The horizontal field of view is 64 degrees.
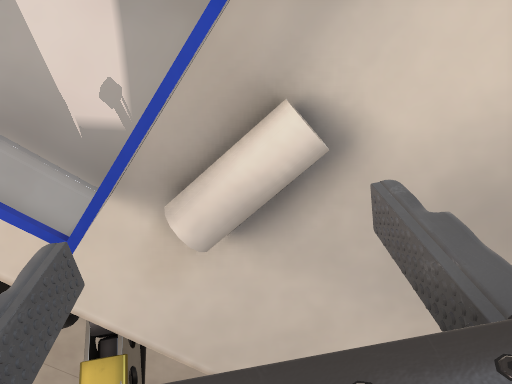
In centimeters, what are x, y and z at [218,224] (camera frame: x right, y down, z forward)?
(-2.0, 1.7, 21.8)

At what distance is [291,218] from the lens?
0.26 metres

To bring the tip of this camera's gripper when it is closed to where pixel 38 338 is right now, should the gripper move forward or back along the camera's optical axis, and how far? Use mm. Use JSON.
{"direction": "back", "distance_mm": 31}

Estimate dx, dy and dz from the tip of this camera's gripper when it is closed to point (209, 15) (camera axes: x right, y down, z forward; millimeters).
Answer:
(-5, -82, 2)

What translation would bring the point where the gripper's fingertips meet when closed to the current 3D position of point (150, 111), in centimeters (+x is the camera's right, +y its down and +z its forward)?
(-3.1, -4.9, 1.5)

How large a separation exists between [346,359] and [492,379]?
1.9 cm

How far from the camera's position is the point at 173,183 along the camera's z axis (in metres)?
0.24

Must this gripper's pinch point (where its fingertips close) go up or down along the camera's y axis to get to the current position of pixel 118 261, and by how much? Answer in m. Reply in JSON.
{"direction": "down", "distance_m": 0.029}

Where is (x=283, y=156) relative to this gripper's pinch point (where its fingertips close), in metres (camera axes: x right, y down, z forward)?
(0.026, -0.034, 0.053)

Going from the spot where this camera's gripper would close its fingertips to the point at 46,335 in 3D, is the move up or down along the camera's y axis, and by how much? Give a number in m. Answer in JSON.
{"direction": "down", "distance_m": 0.028}

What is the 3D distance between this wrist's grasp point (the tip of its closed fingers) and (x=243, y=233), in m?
0.11

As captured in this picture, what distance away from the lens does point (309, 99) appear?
23.0 cm

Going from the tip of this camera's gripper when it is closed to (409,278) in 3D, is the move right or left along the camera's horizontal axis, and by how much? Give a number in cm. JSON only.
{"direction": "right", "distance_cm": 5.8}

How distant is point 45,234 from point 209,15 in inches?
4.74

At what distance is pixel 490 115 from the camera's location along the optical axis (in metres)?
0.24

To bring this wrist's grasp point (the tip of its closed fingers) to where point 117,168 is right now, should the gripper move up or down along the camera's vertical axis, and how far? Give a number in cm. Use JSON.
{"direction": "up", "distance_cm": 2.6}

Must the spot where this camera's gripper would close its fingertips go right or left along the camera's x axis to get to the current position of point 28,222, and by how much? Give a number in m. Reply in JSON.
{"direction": "left", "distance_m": 0.090}

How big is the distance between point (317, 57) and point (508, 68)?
0.11 meters

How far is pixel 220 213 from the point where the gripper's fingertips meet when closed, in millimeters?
64

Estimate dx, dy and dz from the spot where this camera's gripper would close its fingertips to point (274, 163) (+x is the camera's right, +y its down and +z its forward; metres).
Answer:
(0.021, -0.030, 0.054)
